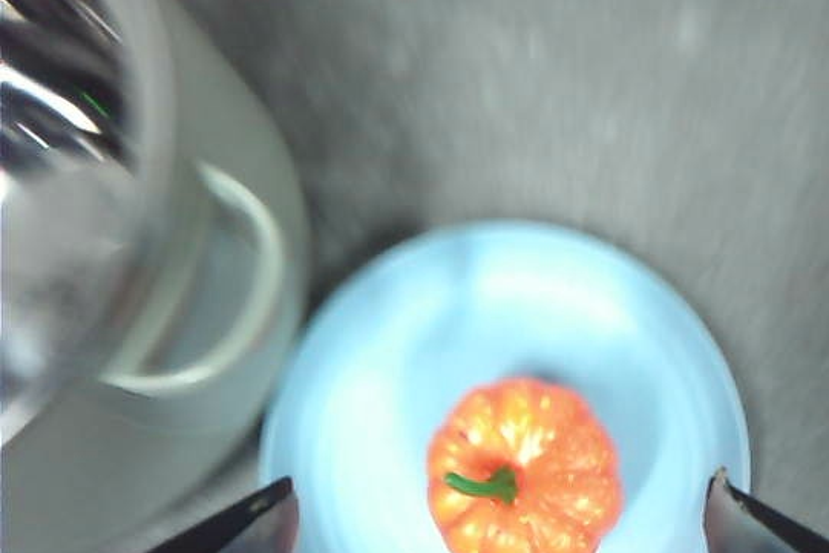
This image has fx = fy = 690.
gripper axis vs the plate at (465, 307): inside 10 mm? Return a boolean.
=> false
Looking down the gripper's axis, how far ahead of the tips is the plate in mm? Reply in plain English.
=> Approx. 194 mm.
